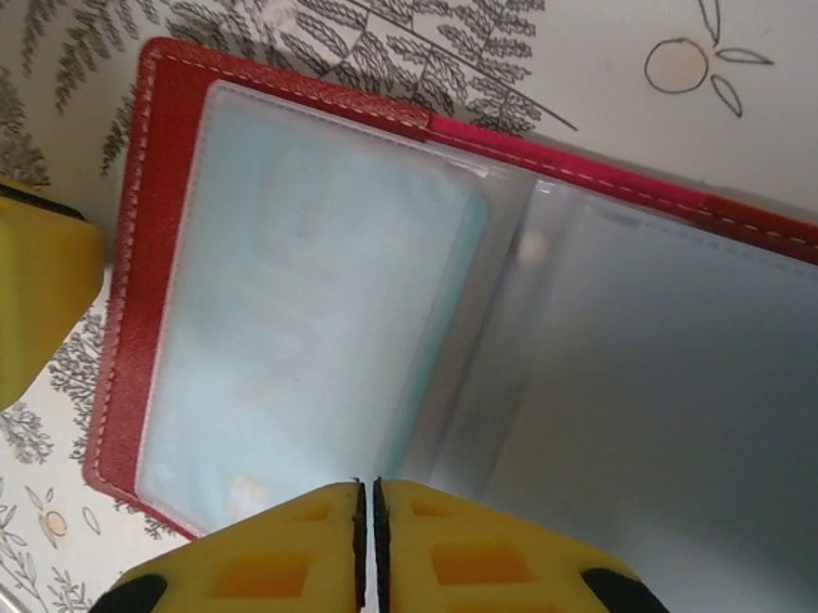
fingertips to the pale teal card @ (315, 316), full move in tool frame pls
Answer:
1.0 centimetres to the left, then 2.1 centimetres up, then 2.6 centimetres forward.
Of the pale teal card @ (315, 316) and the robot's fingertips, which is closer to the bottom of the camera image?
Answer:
The robot's fingertips.
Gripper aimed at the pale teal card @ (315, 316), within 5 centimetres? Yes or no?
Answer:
Yes.
